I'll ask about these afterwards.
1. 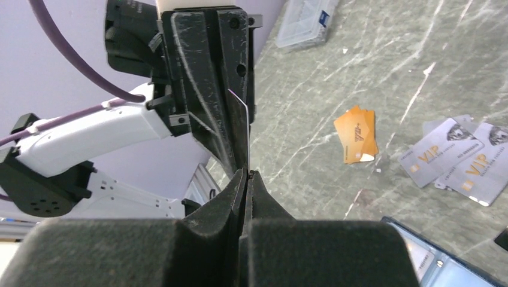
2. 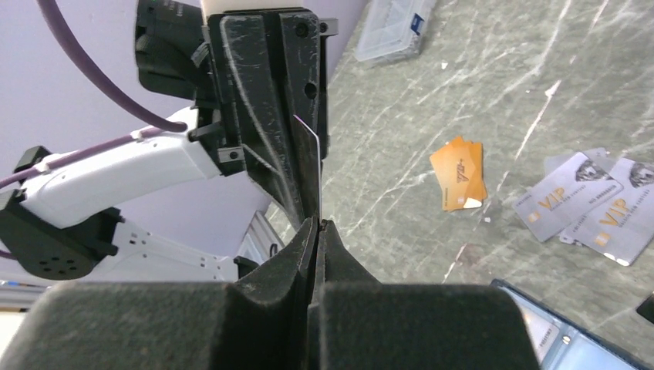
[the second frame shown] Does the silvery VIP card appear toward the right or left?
right
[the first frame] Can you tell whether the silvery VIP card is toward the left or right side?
right
